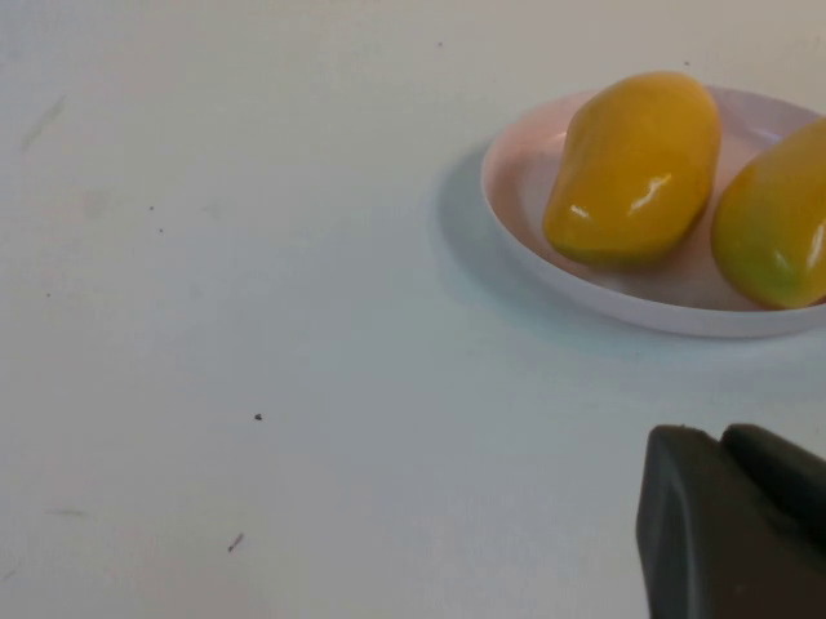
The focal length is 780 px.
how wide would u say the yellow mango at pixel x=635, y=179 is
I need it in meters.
0.063 m
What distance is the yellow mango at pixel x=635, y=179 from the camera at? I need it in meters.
0.299 m
